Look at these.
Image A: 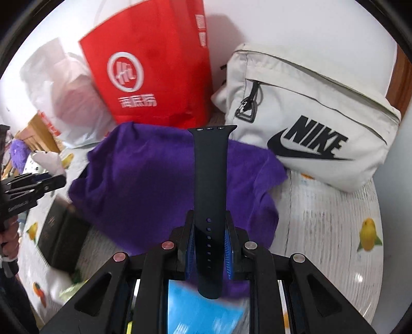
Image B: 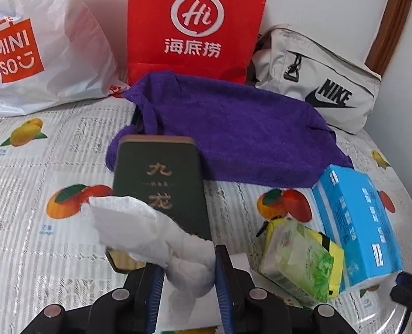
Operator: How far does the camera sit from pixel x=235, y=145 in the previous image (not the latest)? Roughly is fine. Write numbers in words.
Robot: twenty-four centimetres
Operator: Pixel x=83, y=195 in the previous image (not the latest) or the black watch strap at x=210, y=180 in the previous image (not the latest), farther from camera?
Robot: pixel x=83, y=195 in the previous image (not the latest)
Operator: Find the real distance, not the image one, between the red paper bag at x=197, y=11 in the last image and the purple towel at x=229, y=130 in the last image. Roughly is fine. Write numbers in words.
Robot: twenty-one centimetres
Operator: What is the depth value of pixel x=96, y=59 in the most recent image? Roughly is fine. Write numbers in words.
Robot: thirty centimetres
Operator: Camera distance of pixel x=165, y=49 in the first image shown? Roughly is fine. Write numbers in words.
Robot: seventeen centimetres
